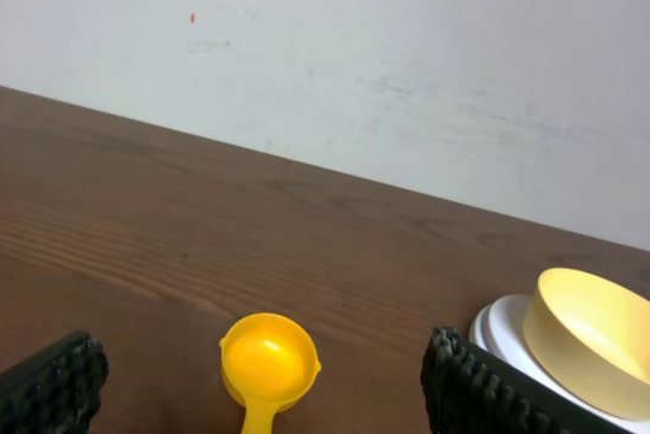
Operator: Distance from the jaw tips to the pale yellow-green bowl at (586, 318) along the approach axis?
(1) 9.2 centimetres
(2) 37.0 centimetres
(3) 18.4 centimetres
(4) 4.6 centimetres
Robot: (3)
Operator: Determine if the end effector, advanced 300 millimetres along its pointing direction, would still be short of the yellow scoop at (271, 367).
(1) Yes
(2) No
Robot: (2)
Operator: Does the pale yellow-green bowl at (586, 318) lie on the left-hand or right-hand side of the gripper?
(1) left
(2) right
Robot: (2)
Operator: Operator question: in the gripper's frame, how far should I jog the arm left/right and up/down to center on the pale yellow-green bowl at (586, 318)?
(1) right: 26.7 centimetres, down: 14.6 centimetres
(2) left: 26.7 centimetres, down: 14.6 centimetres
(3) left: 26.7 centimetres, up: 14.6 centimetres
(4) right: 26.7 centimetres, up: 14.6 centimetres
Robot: (1)
